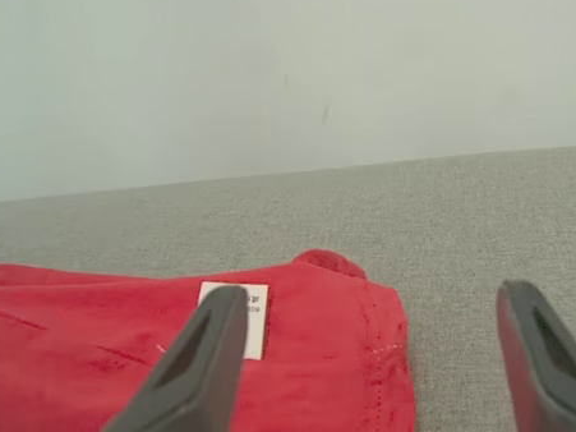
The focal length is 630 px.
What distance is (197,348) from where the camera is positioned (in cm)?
9.5

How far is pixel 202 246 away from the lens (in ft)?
1.27

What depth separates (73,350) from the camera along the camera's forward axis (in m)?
0.22

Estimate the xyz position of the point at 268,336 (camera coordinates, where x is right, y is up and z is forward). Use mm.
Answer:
(-7, -46, 239)

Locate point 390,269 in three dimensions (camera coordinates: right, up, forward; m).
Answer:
(0.052, -0.026, 0.316)

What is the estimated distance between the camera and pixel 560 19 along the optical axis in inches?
21.64

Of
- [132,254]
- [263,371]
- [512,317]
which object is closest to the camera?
[512,317]

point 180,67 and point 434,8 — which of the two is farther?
point 180,67

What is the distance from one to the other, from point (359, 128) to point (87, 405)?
47.2 centimetres

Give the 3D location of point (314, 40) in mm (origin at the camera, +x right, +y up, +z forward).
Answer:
(27, 165, 612)

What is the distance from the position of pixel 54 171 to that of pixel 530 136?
507mm

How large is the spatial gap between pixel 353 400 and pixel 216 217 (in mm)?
229

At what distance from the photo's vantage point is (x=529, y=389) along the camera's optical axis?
0.08 meters

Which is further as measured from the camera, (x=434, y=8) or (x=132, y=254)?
(x=434, y=8)

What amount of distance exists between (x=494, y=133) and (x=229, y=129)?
0.880ft

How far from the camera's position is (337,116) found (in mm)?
636

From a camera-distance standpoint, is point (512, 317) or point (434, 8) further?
point (434, 8)

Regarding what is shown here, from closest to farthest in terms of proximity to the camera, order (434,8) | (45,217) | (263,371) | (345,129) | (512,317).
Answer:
(512,317) → (263,371) → (45,217) → (434,8) → (345,129)

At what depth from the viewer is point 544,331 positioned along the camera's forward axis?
0.09 metres

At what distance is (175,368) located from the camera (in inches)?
3.60

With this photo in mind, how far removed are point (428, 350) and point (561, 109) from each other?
0.42 m

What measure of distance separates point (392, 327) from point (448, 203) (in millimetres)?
162

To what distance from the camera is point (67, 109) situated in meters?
0.70
